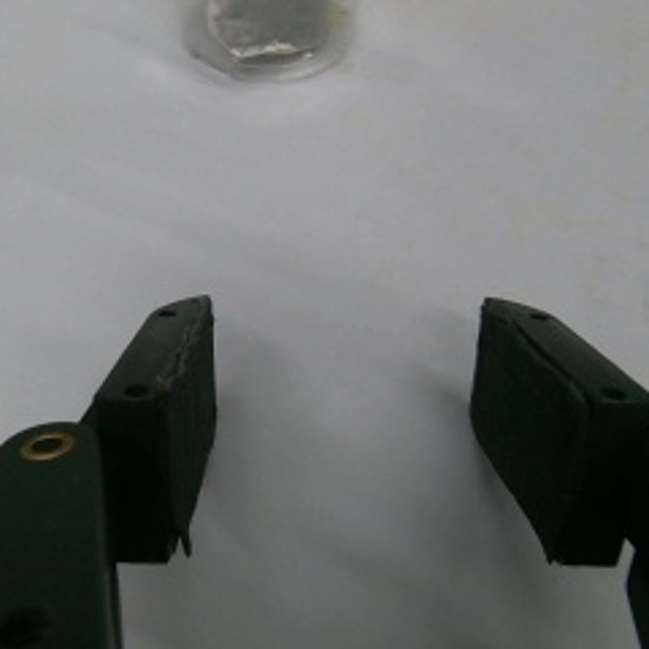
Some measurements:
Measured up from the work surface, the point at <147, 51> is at 0 mm.
